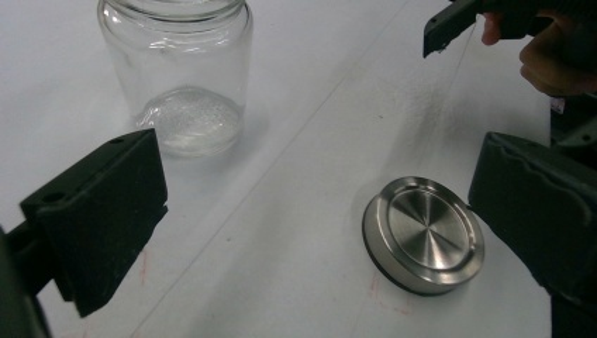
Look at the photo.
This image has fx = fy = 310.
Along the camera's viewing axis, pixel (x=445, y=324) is 17.3 centimeters out.
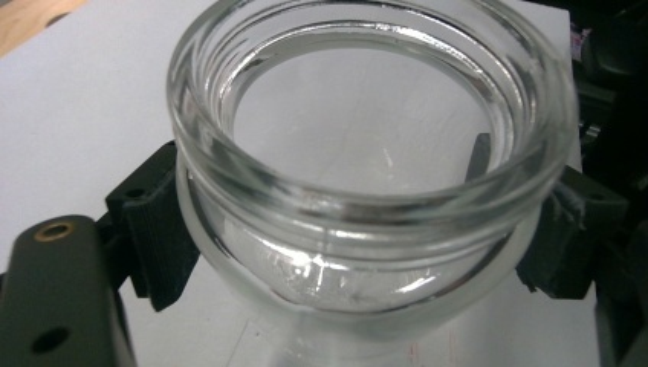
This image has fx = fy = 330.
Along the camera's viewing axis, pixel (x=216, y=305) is 19.3 centimeters out.
